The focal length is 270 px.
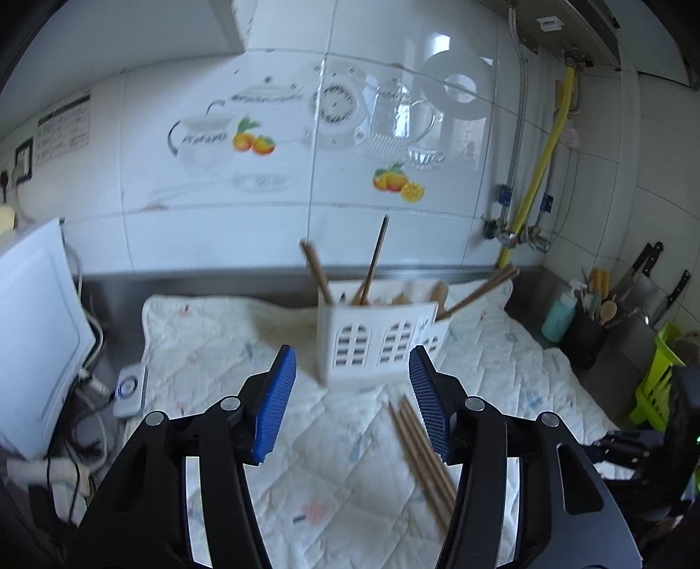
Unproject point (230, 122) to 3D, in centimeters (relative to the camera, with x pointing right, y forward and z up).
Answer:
(-17.9, 31.4, 23.4)

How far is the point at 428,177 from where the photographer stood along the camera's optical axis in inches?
17.31

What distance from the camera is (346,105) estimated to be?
0.348 m

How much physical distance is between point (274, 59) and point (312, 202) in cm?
24.5

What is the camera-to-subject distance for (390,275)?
0.491 m

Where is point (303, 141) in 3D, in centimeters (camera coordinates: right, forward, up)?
(-7.3, 36.1, 21.1)

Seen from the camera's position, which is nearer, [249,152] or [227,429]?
[227,429]

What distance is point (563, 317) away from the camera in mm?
496

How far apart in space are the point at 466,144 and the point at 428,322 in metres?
0.339

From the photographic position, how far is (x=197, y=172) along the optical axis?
33.4cm

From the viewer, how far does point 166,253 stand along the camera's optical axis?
1.229 feet

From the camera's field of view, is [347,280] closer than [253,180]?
No

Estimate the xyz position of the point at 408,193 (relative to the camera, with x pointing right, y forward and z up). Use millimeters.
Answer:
(97, 446, 156)

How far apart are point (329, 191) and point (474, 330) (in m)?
0.405

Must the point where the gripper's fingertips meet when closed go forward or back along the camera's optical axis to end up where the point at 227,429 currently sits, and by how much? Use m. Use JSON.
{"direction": "back", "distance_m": 0.069}

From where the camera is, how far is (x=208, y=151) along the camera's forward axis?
0.325 meters

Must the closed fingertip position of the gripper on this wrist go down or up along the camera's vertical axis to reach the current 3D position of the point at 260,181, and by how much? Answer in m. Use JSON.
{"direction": "up", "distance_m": 0.188}

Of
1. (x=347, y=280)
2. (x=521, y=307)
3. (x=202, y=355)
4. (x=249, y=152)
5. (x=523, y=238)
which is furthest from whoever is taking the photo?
(x=521, y=307)

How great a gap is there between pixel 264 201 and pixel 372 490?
1.378ft

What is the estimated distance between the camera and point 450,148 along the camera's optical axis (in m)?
0.422

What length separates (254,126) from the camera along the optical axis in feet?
1.077

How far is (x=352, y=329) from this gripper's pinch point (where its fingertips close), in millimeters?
194

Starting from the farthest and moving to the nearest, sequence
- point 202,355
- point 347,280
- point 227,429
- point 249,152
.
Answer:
1. point 347,280
2. point 202,355
3. point 249,152
4. point 227,429

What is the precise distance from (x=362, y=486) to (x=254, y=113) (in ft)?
1.657

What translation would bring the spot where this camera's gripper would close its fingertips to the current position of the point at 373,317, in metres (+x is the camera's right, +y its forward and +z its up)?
(0.025, 0.189, -0.006)

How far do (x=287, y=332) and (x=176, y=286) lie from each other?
8.42 inches

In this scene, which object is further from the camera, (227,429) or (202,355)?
(202,355)
